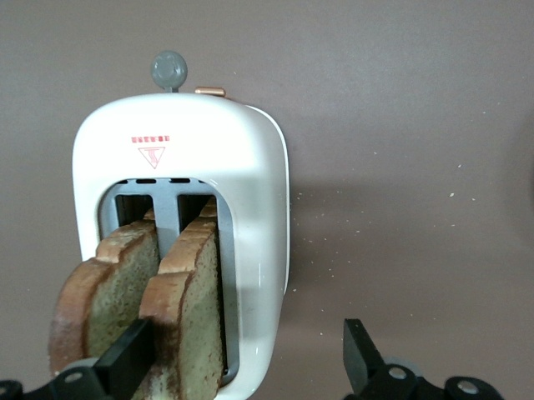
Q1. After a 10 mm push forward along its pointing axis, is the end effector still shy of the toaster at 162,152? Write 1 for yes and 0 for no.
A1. 1

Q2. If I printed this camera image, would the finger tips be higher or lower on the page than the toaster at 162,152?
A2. lower

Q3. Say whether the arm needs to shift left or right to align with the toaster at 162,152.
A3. left

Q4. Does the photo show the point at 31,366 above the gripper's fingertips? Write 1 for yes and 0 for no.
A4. 0

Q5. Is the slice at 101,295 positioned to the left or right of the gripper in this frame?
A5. left

